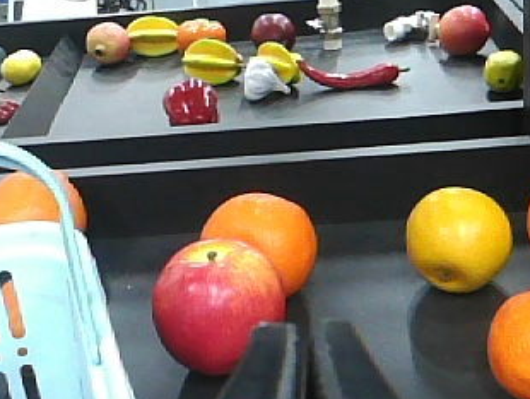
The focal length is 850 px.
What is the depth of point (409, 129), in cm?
91.8
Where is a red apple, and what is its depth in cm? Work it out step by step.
Pixel: (216, 290)
Edges: (167, 348), (261, 254)
Apparent size = √((261 − 167)² + (348 − 254)²) = 133 px
Real size ≈ 9.2 cm
Depth = focal length × real size ÷ apparent size = 850 × 9.2 ÷ 133 = 58.8 cm
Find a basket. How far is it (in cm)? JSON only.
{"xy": [52, 396], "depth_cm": 53.2}
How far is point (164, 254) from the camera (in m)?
0.818
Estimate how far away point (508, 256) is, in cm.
68.0
